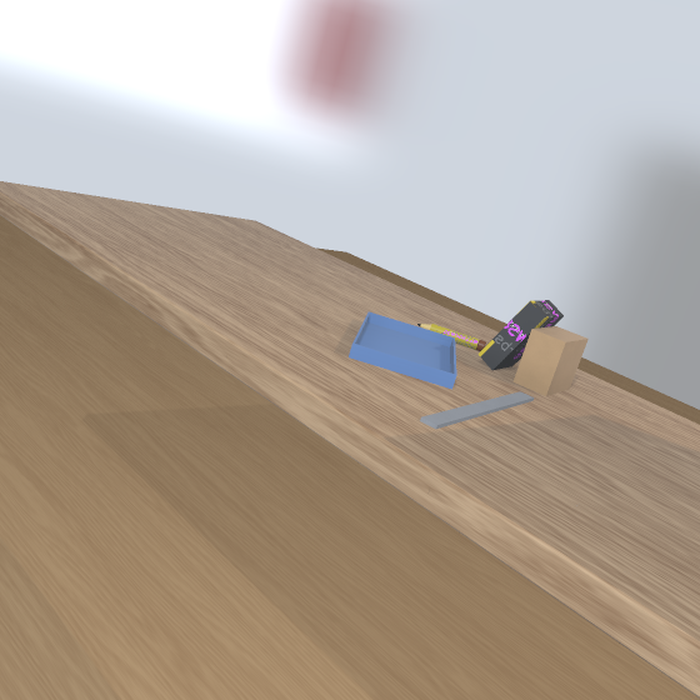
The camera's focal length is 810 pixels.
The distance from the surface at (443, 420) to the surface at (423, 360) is 0.19 m.
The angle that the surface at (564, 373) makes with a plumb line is 0 degrees.
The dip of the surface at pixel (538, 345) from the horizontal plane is 90 degrees.
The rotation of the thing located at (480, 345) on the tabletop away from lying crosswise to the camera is 16 degrees.
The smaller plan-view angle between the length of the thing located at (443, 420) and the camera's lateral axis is 54 degrees.
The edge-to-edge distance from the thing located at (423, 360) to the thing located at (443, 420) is 0.04 m.
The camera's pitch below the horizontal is 15 degrees.
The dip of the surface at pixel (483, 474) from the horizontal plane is 0 degrees.
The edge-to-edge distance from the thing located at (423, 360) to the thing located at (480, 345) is 0.04 m.
